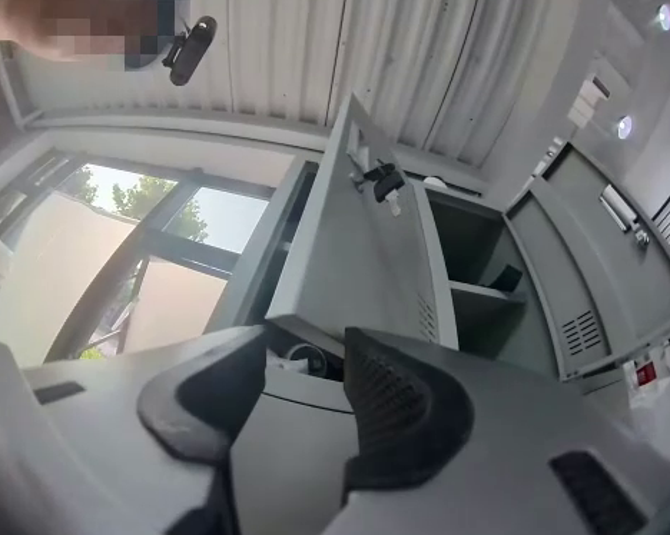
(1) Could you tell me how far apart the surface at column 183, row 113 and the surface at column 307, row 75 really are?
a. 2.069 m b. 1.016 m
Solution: b
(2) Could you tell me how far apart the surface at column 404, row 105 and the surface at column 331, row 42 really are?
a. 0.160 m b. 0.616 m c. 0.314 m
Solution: b
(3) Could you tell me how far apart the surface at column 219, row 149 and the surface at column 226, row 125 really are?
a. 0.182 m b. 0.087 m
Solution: a
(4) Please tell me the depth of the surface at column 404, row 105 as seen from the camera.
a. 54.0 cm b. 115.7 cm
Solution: b
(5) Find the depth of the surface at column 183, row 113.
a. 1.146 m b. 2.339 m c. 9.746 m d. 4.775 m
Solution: a
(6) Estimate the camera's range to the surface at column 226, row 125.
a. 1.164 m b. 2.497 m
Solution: a
